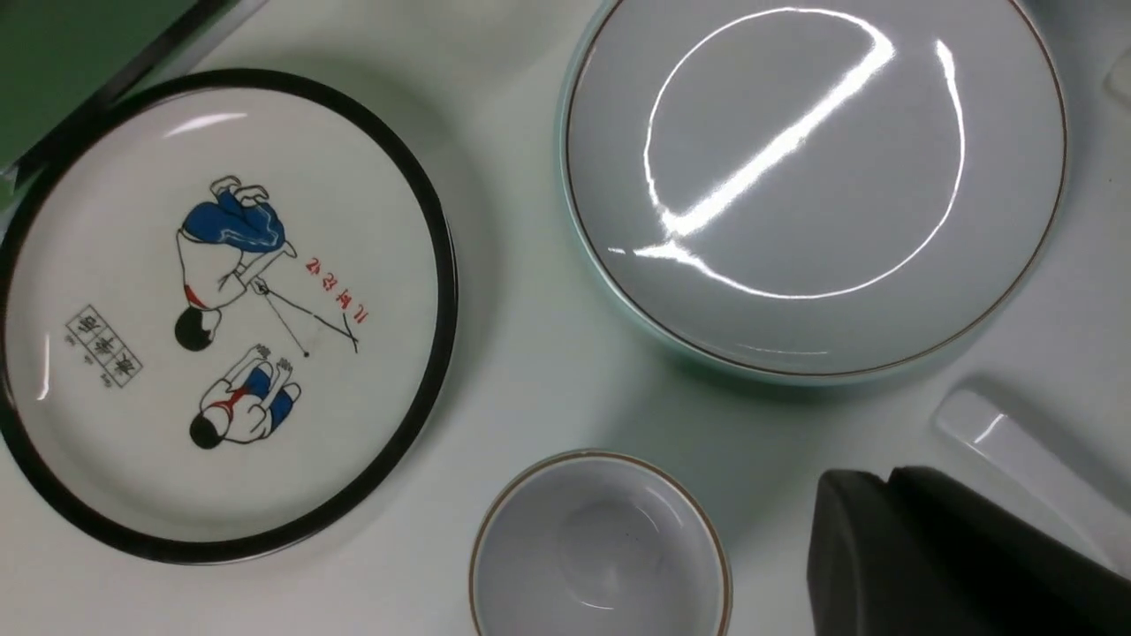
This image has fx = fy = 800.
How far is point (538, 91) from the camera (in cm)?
32.4
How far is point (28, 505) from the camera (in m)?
0.321
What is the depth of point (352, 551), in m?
0.304
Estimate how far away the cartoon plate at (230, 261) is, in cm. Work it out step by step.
Real span ≈ 18.5 cm
Opposite edges: (228, 70), (228, 560)
Span in pixels = 560 − 70 = 490 px
Distance from the camera = focal length × real span / span in pixels = 800 × 18.5 / 490 = 30.2 cm
